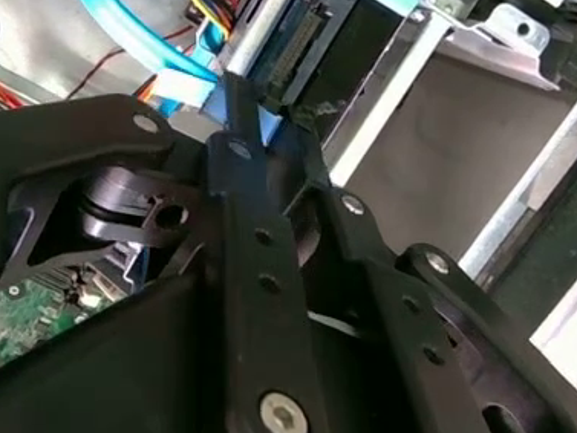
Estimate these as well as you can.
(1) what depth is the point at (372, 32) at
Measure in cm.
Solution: 15.7 cm
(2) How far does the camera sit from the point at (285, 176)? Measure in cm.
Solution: 13.9 cm
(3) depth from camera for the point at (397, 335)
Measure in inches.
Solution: 3.4 in
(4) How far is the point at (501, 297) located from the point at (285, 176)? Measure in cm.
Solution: 7.0 cm
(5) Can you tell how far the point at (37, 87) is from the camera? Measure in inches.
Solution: 11.5 in
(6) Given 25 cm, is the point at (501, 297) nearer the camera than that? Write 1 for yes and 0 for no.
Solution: 1
